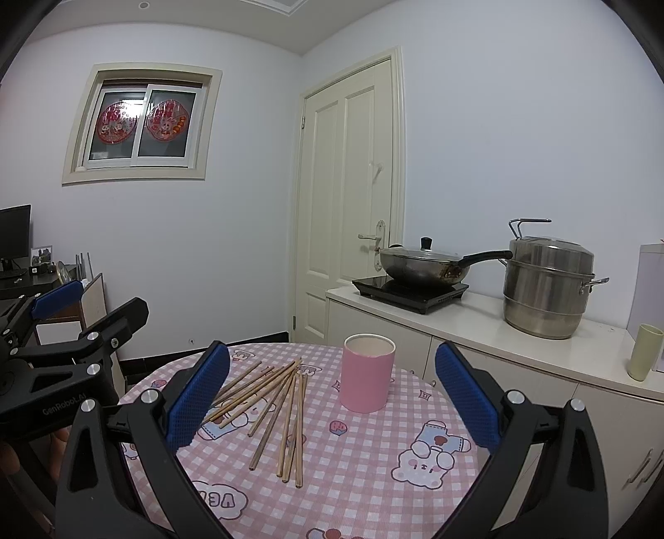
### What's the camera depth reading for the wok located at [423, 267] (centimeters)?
70.7

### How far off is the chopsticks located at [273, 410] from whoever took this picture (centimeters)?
35.4

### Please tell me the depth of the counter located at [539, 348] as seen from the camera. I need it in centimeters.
40.8

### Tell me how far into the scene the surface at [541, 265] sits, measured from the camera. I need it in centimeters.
46.5

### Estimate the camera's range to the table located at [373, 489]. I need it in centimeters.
21.0

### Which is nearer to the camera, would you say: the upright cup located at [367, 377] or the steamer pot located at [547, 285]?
upright cup

